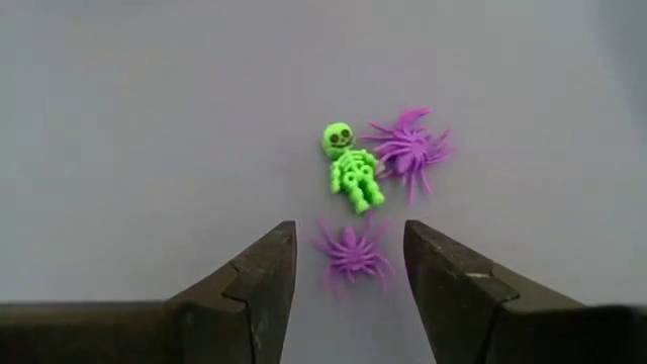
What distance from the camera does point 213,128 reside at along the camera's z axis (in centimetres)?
13.4

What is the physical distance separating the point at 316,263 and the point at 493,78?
110 millimetres

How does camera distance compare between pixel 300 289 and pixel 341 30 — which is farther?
pixel 341 30

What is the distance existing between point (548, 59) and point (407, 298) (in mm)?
124

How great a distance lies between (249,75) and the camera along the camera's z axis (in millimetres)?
141

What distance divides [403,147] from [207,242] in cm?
8.2

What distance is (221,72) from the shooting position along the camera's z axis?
0.141 meters

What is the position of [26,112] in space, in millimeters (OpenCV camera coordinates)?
(-121, -28, 134)

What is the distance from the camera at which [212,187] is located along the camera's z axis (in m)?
0.128

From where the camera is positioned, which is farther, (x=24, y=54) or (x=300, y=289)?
(x=24, y=54)

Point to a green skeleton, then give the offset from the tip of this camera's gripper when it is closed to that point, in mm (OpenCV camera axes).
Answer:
(352,173), offset (0, -22, 12)

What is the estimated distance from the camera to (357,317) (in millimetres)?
117

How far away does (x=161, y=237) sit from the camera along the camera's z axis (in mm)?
122

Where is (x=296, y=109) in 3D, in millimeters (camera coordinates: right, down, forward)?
(-12, -30, 137)

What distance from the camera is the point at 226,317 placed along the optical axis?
1.87 inches

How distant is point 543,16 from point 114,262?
0.693ft

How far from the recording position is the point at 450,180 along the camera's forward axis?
0.431ft
